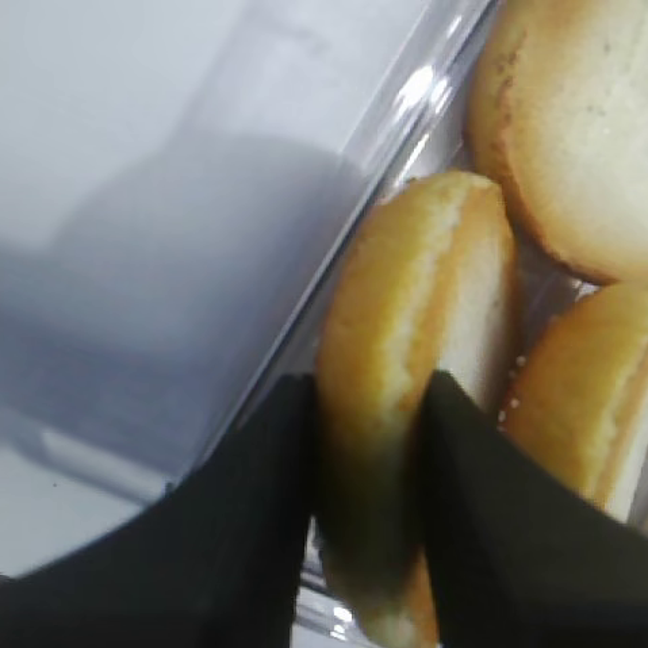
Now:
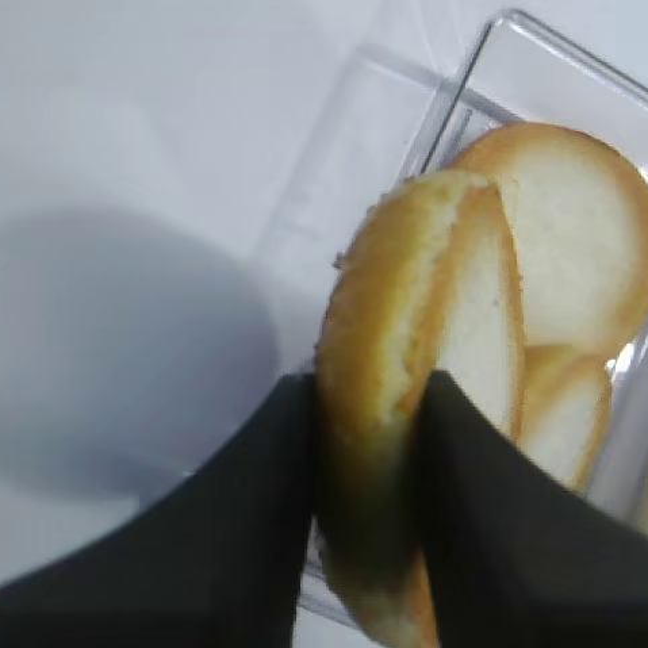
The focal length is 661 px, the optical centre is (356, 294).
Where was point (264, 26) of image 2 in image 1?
out of view
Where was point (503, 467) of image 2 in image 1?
on the gripper
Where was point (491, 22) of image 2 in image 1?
out of view
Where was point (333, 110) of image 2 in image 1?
out of view
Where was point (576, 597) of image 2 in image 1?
on the gripper
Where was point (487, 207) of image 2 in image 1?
moved
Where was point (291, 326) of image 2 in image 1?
[272, 186]
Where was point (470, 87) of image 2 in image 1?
out of view
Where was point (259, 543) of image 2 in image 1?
on the gripper
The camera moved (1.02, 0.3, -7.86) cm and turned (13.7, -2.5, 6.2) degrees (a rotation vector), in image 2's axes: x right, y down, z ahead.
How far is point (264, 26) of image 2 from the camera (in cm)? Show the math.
Same point in image 1: out of view, so can't triangulate
Depth by eye ≈ 25.1 cm
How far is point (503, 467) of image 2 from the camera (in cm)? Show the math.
Same point in image 1: it moves with the camera, so can't triangulate
Depth by eye ≈ 8.4 cm
